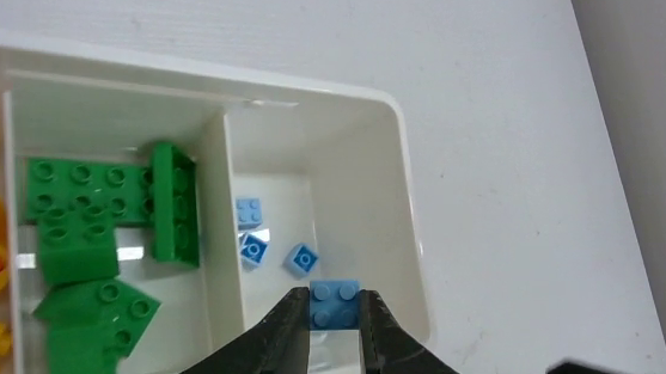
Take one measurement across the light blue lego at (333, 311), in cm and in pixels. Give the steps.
Physical size ~ 1.5 cm
Edges: (333, 281), (333, 329)
Size in the image = 329 - 281 = 48 px
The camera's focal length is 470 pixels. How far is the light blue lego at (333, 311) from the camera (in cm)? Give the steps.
Distance = focal length * physical size / size in the image = 470 * 1.5 / 48 = 14.7 cm
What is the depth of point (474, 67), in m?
0.438
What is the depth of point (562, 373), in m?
0.201
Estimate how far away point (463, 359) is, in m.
0.369
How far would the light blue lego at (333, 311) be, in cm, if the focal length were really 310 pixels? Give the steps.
Distance = focal length * physical size / size in the image = 310 * 1.5 / 48 = 9.7 cm
